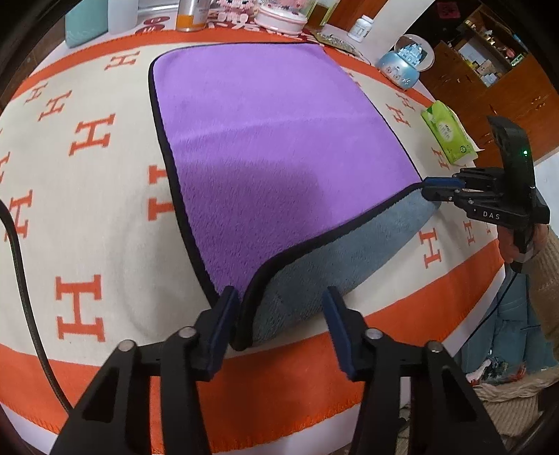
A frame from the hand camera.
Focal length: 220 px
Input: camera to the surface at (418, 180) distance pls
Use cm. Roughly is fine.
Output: 24
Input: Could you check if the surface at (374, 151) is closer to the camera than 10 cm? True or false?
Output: false
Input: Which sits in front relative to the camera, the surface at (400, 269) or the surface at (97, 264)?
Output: surface at (97, 264)
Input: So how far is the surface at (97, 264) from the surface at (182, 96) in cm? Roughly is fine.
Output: 16
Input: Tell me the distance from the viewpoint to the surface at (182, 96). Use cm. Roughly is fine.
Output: 16
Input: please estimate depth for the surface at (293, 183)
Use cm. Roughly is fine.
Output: 17
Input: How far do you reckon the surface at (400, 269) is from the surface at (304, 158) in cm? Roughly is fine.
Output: 14
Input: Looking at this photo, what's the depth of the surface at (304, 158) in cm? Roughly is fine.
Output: 18
